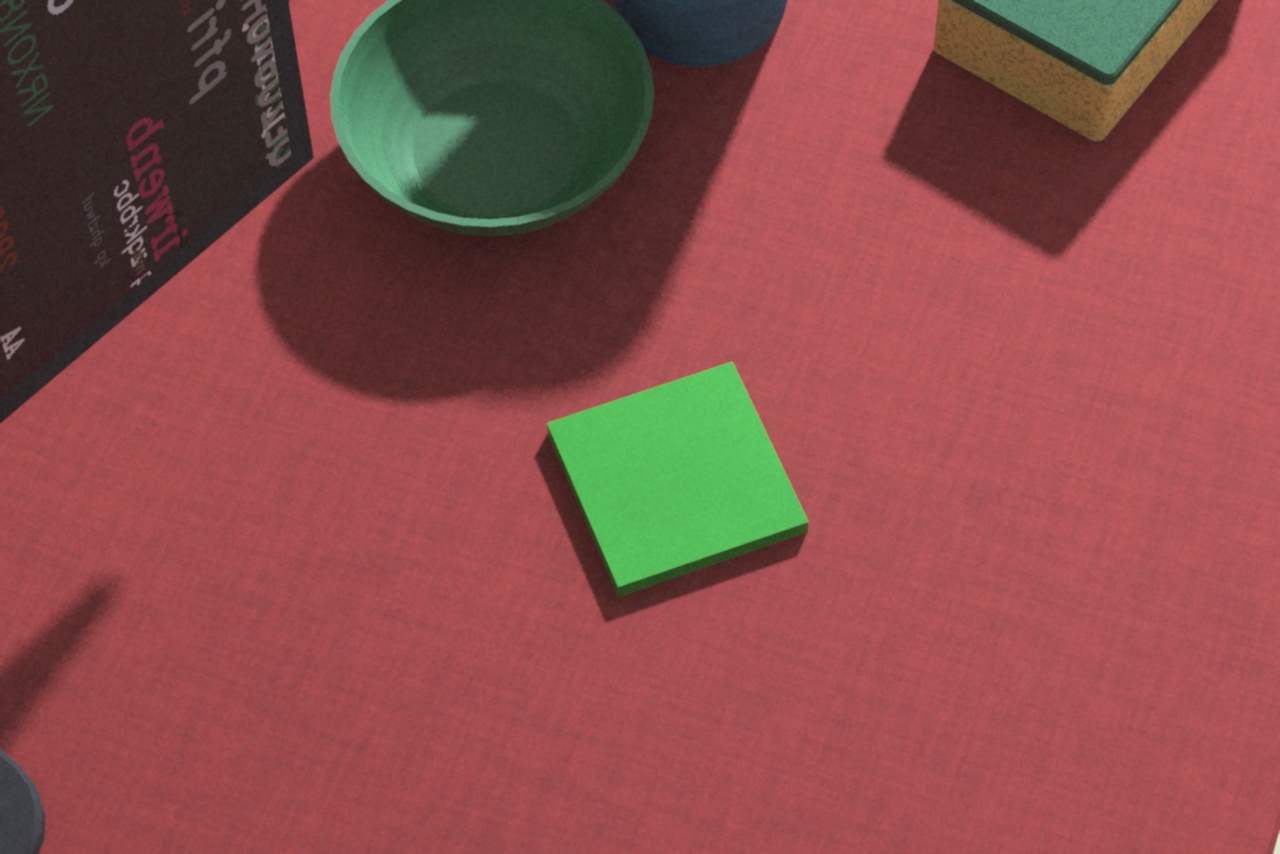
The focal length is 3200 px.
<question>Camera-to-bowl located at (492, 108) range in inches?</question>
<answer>44.3</answer>
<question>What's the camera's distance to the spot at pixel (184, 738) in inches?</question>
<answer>39.5</answer>
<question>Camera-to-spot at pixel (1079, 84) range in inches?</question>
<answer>43.3</answer>
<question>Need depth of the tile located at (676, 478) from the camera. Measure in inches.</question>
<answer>41.1</answer>
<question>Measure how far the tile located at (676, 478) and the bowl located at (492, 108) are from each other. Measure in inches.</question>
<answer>6.5</answer>
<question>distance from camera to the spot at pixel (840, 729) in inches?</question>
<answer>39.5</answer>
